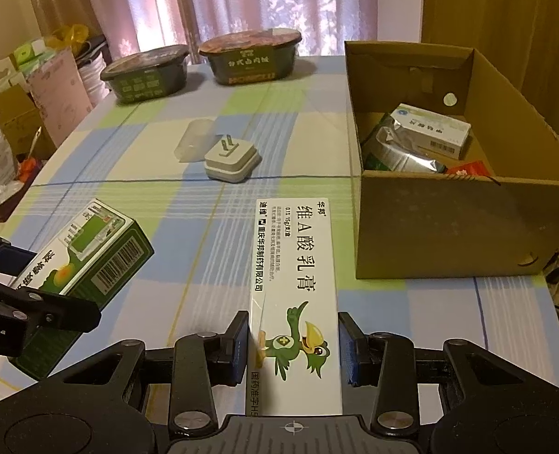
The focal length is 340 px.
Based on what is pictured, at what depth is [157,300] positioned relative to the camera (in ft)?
1.13

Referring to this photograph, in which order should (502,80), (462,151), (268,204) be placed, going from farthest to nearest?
1. (462,151)
2. (502,80)
3. (268,204)

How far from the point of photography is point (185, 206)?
0.44 meters

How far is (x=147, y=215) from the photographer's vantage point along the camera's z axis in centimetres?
44.1

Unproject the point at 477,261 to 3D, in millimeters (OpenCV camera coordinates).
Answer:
(189, 32, 294)

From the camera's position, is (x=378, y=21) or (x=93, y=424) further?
(x=378, y=21)

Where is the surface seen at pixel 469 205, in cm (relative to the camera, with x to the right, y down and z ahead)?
(15.0, -1.8, 24.6)

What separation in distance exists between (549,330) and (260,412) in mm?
311

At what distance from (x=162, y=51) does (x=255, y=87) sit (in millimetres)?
242

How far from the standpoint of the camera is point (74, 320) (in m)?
0.16

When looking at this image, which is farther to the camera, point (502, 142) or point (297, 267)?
point (502, 142)

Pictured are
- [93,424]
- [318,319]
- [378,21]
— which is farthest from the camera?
[378,21]

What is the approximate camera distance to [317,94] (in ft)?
2.02

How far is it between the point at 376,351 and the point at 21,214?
631mm

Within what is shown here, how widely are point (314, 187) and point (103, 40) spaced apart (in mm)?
1667

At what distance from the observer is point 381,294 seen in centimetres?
32.0

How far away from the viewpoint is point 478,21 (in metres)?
0.61

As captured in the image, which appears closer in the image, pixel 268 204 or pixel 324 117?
pixel 268 204

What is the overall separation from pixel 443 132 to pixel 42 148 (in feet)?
4.50

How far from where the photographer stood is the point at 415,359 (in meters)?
0.08

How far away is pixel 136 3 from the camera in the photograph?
4.412 feet

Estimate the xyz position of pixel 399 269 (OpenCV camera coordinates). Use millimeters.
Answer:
(114, 40, 316)

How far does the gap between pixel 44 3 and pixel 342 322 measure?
2265 millimetres
